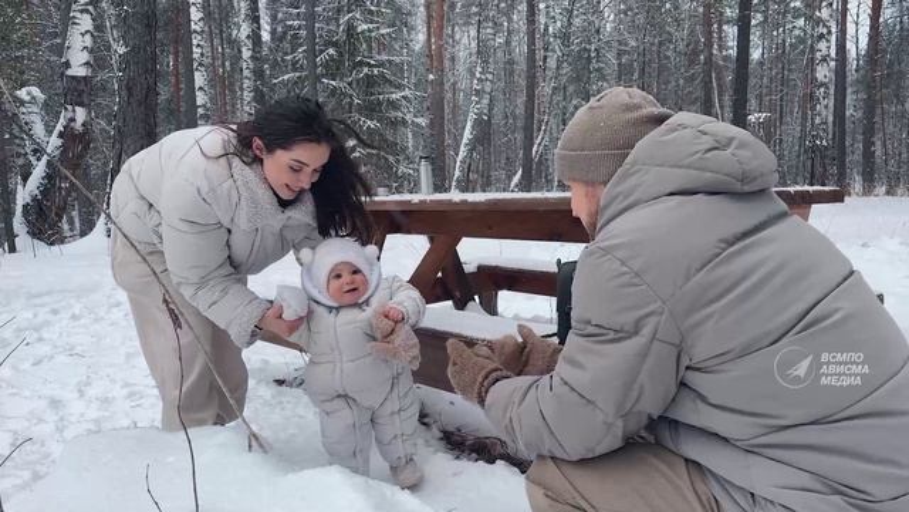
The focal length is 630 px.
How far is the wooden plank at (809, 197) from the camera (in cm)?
261.3
